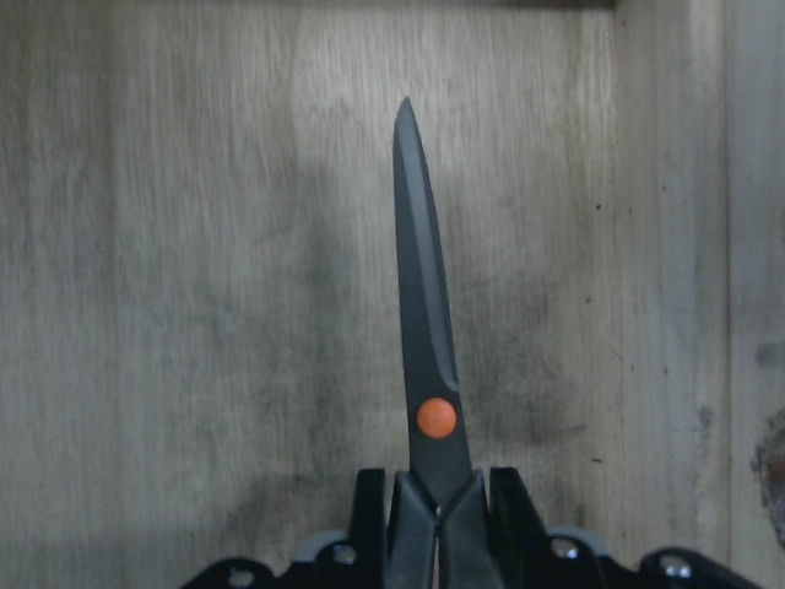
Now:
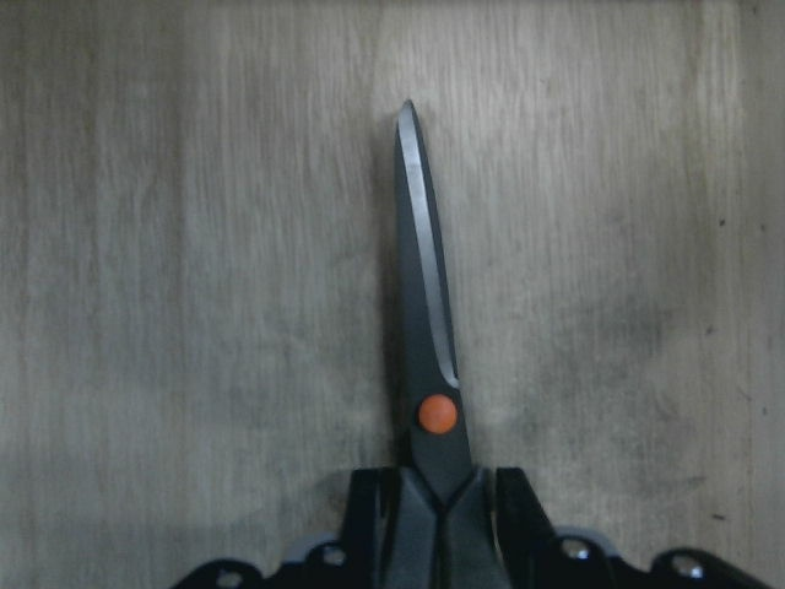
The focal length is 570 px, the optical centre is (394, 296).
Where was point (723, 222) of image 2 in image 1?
[599, 207]
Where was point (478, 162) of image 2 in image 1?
[388, 152]
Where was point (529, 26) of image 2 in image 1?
[431, 31]
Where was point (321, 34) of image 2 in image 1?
[244, 33]
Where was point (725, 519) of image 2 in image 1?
[602, 462]
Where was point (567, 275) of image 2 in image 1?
[466, 253]
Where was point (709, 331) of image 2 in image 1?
[588, 301]
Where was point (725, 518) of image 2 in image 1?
[602, 461]
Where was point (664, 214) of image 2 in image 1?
[549, 199]
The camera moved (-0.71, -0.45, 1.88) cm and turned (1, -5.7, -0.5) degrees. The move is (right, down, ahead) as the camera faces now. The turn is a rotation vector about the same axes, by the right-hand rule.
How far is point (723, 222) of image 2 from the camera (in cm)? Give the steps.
Same point in image 1: (599, 207)
Lens distortion: small
Without the rotation = (599, 207) rotated by (-1, 5.7, 0.5) degrees = (666, 216)
Parallax in x = 666 - 723 = -57 px
Pixels from centre = 666 - 394 = 272 px
Depth = (focal length * move right - pixels from centre * move ahead) / parallax = (570 * (-0.71) - 272 * 1.88) / (-57) = (-404.7 - 511.36) / (-57) = -916.06 / (-57) = 16.1 cm
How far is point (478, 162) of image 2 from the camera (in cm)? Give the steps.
Same point in image 1: (388, 152)
Lens distortion: small
Without the rotation = (388, 152) rotated by (-1, 5.7, 0.5) degrees = (446, 162)
Parallax in x = 446 - 478 = -32 px
Pixels from centre = 446 - 394 = 52 px
Depth = (focal length * move right - pixels from centre * move ahead) / parallax = (570 * (-0.71) - 52 * 1.88) / (-32) = (-404.7 - 97.76) / (-32) = -502.46 / (-32) = 15.7 cm
